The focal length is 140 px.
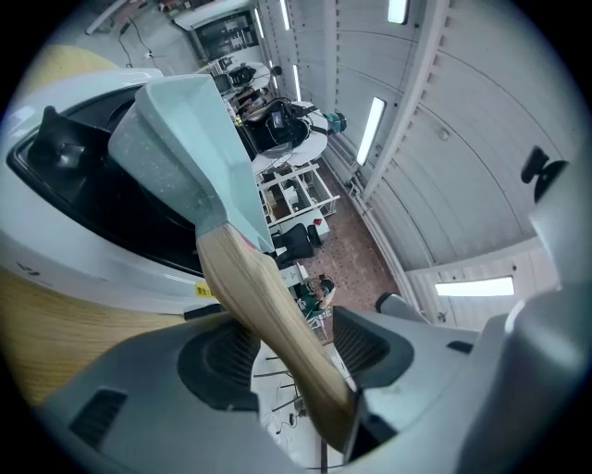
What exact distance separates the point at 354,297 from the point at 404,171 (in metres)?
2.545

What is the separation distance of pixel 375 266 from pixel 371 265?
8.9cm

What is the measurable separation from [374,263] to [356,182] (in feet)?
6.178

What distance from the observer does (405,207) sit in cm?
213.1

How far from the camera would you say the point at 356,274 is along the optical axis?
9.272ft

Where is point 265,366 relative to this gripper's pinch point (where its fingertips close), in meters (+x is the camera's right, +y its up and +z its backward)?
(-0.404, -1.477, -1.189)

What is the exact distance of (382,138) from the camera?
1.876m

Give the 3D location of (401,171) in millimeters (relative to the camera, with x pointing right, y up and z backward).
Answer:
(1687, 1095, -1858)

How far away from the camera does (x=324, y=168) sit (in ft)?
11.838

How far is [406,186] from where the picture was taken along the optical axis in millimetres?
1904

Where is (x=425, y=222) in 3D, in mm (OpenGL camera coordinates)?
(2048, 254, -1789)

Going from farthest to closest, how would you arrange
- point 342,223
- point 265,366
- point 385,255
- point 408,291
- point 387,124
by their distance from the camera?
point 342,223, point 385,255, point 408,291, point 387,124, point 265,366

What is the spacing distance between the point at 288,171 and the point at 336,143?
1359 millimetres

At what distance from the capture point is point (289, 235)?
1984mm

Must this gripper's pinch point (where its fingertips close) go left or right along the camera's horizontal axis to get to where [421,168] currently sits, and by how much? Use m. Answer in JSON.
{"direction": "right", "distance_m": 1.727}

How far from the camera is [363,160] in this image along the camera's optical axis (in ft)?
6.967

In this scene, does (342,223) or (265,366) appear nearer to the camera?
(265,366)

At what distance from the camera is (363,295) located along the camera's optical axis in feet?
8.818

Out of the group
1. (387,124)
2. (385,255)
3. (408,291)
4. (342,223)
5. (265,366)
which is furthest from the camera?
(342,223)

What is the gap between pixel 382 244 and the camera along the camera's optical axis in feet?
8.780

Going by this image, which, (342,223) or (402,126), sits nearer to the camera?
(402,126)

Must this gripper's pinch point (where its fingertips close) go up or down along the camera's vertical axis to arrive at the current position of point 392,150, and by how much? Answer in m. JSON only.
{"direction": "up", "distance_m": 1.427}

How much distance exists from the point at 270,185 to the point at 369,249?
262.1 centimetres

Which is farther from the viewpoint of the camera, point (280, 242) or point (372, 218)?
point (372, 218)

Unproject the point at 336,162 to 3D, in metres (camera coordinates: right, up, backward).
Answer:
(0.956, 1.955, -3.269)

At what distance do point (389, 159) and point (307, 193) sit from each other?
64.46 inches

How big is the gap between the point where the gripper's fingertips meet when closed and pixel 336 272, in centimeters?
295.5
